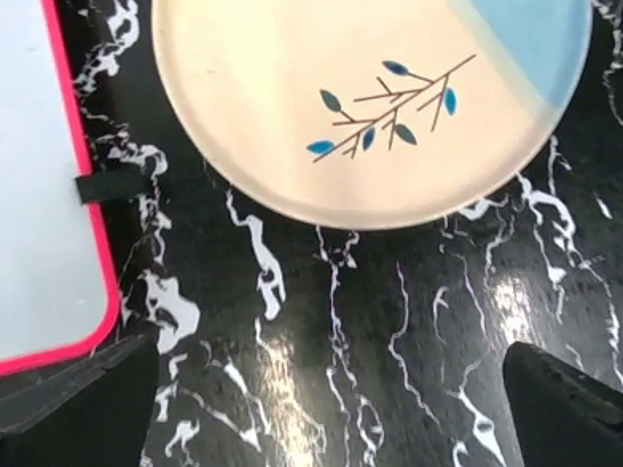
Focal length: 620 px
left or right for the plate at pixel [372, 48] Answer: right
Tell me the distance from the viewpoint to the plate at pixel [372, 48]. (Unit: centimeters) No need to be exact. Don't use digits. Answer: thirty centimetres
